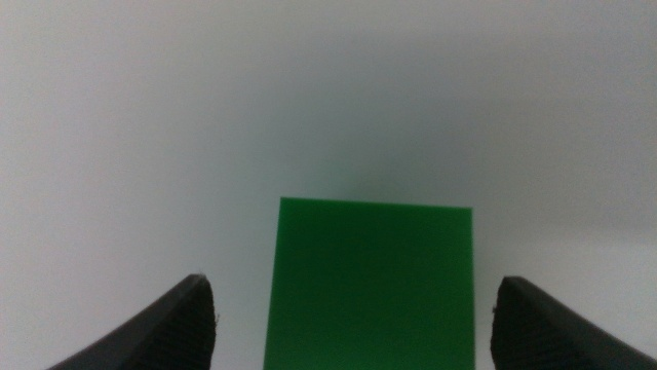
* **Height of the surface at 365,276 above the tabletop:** 4 cm
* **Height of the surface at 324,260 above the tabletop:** 4 cm
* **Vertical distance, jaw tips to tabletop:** 4 cm
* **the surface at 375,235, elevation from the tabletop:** 4 cm
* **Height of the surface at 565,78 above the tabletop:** 0 cm
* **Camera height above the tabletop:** 16 cm
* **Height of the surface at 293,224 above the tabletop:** 4 cm
